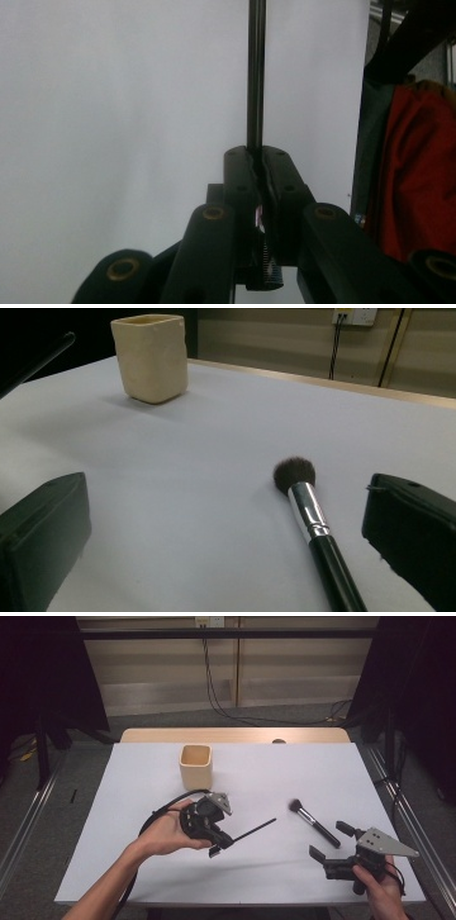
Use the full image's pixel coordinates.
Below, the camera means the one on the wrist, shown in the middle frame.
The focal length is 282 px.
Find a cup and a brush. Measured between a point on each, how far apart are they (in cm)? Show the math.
Cup: at (151, 357), depth ≈ 37.1 cm
Brush: at (312, 521), depth ≈ 18.9 cm
Difference across the image ≈ 22.7 cm
Depth difference = 37.1 - 18.9 = 18.2 cm
Distance = √(difference across the image² + depth difference²) = √(22.7² + 18.2²) = 29.1 cm
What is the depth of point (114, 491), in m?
0.251
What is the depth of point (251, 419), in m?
0.354
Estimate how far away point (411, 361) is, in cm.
121.2
